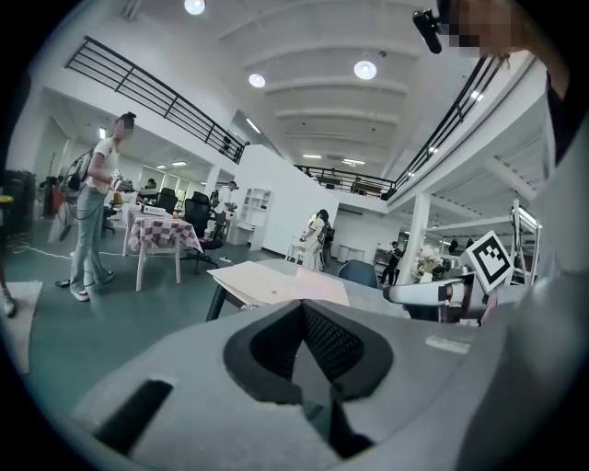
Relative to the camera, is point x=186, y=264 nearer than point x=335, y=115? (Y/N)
Y.
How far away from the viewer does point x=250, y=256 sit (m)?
3.35 meters.
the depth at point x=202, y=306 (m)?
1.15 meters.
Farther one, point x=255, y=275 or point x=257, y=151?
Point x=257, y=151.
